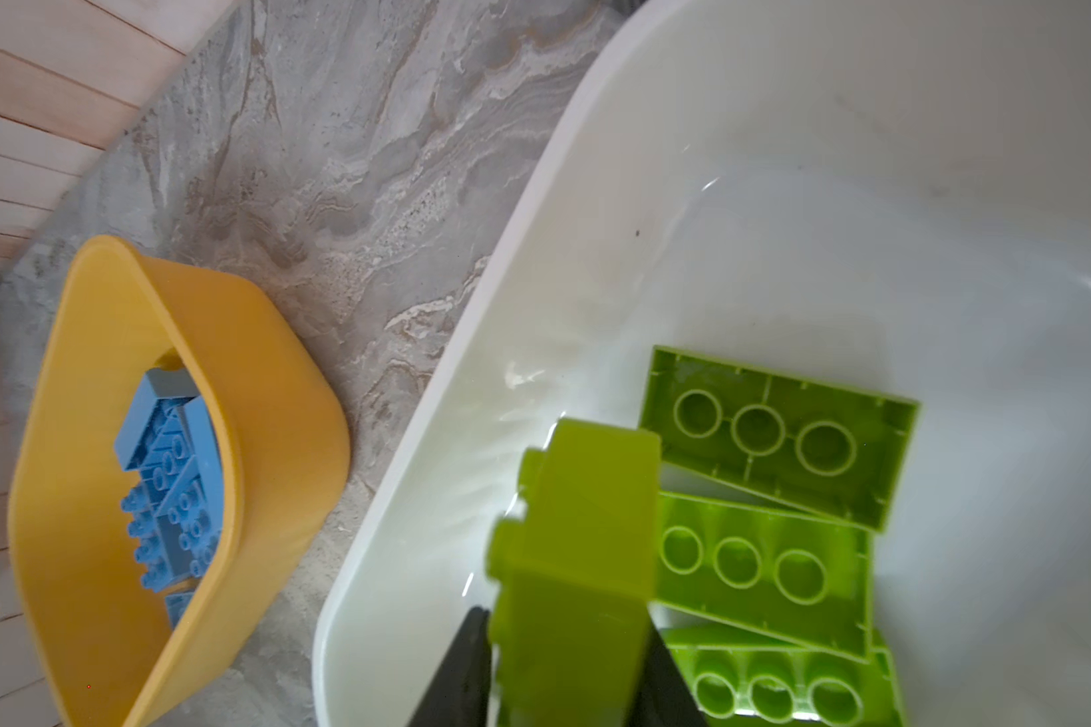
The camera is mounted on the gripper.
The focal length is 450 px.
**Question:** Does the green brick @ (805, 442) measure wider than 6.5 centimeters across?
A) No
B) Yes
**Answer:** A

**Question:** Estimate the distance that separates the green brick @ (805, 442) and the yellow tub @ (118, 326).
A) 131.0 centimeters
B) 65.3 centimeters
C) 32.5 centimeters
D) 16.2 centimeters
**Answer:** C

